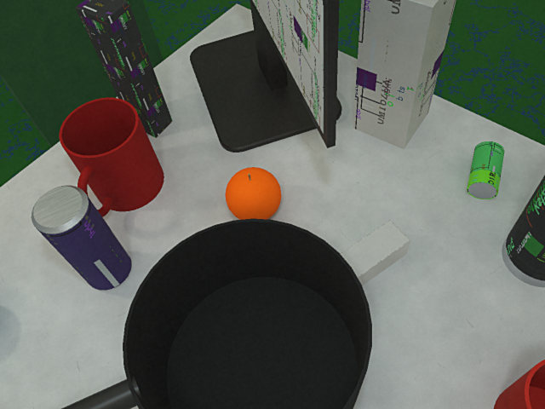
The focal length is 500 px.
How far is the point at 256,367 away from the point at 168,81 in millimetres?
442

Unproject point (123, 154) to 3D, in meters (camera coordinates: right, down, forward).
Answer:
(-0.161, -0.054, 0.539)

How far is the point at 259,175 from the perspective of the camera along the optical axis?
0.554m

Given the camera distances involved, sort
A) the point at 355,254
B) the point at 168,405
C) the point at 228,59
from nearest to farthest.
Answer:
the point at 168,405, the point at 355,254, the point at 228,59

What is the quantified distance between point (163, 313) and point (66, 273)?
0.540 ft

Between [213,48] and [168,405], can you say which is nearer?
[168,405]

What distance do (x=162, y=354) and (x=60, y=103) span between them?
151.2cm

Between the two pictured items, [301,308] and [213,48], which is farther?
[213,48]

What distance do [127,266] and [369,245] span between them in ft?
0.867

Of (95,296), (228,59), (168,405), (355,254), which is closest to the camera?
(168,405)

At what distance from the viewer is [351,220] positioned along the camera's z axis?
579 mm

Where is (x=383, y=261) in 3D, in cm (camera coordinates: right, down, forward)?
(11.5, 5.9, 51.7)

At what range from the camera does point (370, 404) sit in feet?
1.535

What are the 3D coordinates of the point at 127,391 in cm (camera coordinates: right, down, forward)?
(-11.0, 14.2, 38.0)

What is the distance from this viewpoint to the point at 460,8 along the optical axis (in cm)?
212.2

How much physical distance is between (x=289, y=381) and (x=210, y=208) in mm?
226

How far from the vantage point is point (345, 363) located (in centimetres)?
48.6

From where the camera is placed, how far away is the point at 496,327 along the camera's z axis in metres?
0.496

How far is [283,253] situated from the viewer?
49.4 centimetres

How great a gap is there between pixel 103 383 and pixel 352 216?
319 mm

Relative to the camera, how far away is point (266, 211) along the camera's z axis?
1.817 ft

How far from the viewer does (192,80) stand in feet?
2.403
